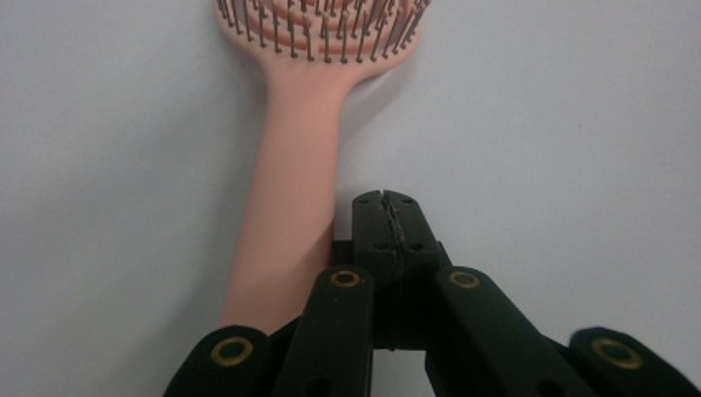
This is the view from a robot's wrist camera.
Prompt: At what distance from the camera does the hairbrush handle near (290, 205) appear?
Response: 9.4 cm.

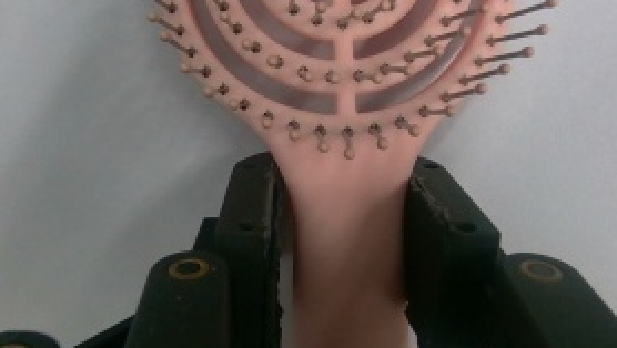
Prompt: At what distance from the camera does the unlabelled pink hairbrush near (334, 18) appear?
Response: 7.7 cm.

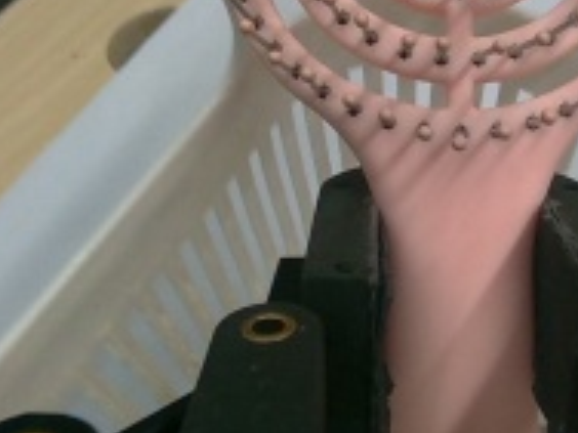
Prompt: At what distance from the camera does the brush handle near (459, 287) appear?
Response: 8.8 cm.

